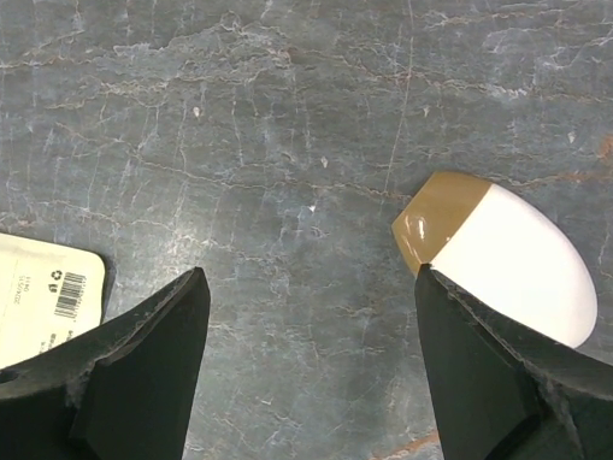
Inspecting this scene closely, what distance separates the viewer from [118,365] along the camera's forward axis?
83 mm

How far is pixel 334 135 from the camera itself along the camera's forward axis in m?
0.265

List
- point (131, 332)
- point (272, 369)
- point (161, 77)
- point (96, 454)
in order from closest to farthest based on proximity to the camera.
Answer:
1. point (96, 454)
2. point (131, 332)
3. point (272, 369)
4. point (161, 77)

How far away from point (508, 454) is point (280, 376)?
185 mm

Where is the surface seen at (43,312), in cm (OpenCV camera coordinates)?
(-13.3, 4.2, 26.7)

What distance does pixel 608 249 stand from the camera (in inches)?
9.69

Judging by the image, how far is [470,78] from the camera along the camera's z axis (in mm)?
261

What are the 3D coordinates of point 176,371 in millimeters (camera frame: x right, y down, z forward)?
(-28, 31, 115)

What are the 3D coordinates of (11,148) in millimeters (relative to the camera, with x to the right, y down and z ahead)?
(-159, -44, 281)

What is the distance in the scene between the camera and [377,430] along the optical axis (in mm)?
248

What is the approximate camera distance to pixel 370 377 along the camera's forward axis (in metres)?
0.251

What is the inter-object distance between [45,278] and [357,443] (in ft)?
0.581

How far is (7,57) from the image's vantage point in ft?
0.943

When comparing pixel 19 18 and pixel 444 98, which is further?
pixel 19 18

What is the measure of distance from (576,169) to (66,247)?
0.260 metres

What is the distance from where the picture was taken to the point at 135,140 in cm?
27.5

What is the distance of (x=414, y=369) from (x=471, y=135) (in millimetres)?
118

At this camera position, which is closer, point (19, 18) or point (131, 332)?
point (131, 332)

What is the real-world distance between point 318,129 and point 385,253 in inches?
2.83

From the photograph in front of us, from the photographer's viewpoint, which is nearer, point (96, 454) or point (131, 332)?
point (96, 454)

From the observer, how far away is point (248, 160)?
10.55 inches

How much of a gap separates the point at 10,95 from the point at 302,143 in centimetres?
16.4

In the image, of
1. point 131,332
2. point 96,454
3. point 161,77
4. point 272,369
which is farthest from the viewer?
point 161,77
